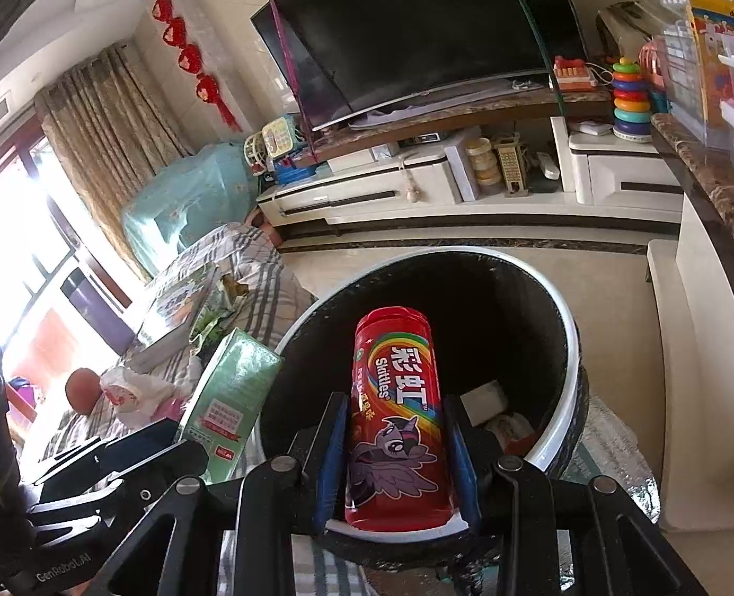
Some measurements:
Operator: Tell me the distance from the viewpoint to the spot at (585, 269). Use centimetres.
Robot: Its depth is about 72.7 cm.
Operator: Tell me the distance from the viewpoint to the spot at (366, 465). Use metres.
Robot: 0.091 m from the camera.
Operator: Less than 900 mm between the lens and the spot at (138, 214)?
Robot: no
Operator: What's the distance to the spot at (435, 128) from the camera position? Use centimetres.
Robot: About 91.7 cm.
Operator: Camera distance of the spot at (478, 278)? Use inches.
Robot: Looks like 8.8 in.
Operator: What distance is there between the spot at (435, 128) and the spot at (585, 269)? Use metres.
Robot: The distance is about 0.618 m.
